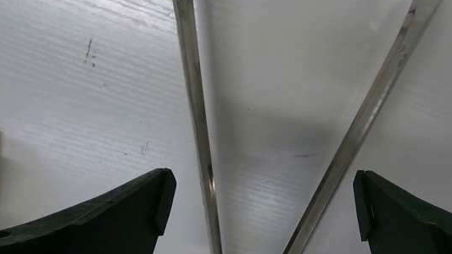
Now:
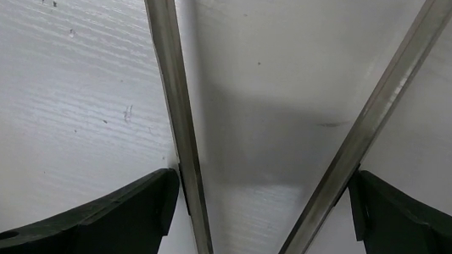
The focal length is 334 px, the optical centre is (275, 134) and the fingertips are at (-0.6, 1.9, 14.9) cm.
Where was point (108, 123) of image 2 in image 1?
[128, 155]
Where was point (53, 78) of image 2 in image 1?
[86, 120]
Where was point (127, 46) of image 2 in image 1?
[147, 96]
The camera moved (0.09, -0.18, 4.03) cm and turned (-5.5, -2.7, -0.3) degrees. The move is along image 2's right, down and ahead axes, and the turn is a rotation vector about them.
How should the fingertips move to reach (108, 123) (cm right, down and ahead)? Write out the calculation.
Same point in image 1: (128, 155)
Lens distortion: small
With the camera's turn undone = (128, 155) rotated by (5.5, 2.7, 0.3) degrees = (147, 122)
Parallax in x = 147 − 108 = 39 px
Pixels from centre = 147 − 275 = -128 px
Depth = (focal length × move right − pixels from centre × move ahead) / parallax = (334 × 0.09 − (-128) × 4.03) / 39 = (30.06 − (-515.84)) / 39 = 545.9 / 39 = 14.0 cm
Right of the camera = (x − centre x) × depth / focal length = (108 − 275) × 14.0 / 334 = -7.0 cm
Down from the camera = (y − centre y) × depth / focal length = (123 − 134) × 14.0 / 334 = -0.5 cm
From the fingertips = (right, down, depth) − fingertips = (-7.0, -0.5, 14.0) − (-0.6, 1.9, 14.9) = (-6.4, -2.4, -0.9) cm
Between the fingers? no
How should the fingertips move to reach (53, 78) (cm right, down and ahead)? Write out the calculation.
Same point in image 1: (86, 120)
Lens distortion: small
With the camera's turn undone = (86, 120) rotated by (5.5, 2.7, 0.3) degrees = (105, 87)
Parallax in x = 105 − 53 = 52 px
Pixels from centre = 105 − 275 = -170 px
Depth = (focal length × move right − pixels from centre × move ahead) / parallax = (334 × 0.09 − (-170) × 4.03) / 52 = (30.06 − (-685.1)) / 52 = 715.16 / 52 = 13.8 cm
Right of the camera ≈ -9.3 cm
Down from the camera ≈ -2.4 cm
From the fingertips = (right, down, depth) − fingertips = (-9.3, -2.4, 13.8) − (-0.6, 1.9, 14.9) = (-8.7, -4.3, -1.1) cm
Between the fingers? no
